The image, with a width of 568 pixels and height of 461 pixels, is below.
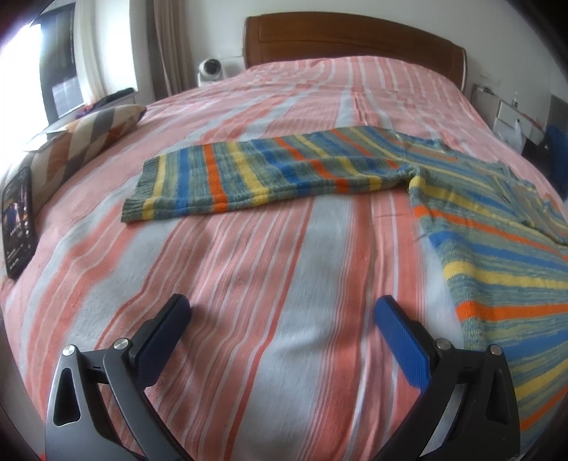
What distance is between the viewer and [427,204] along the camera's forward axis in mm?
144

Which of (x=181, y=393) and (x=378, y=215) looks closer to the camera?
(x=181, y=393)

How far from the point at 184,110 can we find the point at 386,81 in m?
1.171

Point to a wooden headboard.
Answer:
(355,39)

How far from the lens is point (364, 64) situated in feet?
3.347

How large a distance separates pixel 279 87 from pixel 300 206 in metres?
0.613

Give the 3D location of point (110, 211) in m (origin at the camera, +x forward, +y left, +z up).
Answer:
(0.151, 0.149, 0.027)

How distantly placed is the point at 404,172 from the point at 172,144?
0.866 ft

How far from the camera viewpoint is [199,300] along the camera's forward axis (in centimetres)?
10.4

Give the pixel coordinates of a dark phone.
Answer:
(18, 220)

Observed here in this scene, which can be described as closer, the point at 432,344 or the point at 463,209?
the point at 432,344

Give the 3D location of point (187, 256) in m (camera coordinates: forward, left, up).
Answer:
(0.122, 0.055, -0.008)

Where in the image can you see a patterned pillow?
(85, 142)

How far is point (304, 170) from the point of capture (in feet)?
0.565

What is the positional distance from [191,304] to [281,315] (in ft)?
0.147

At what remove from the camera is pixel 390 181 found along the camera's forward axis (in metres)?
0.161

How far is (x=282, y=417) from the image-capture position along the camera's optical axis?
67mm

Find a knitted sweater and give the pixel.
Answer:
[479,227]

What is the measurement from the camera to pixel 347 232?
5.25 inches

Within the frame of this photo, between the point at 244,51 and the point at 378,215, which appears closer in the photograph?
the point at 378,215

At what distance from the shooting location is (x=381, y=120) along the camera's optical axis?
321mm
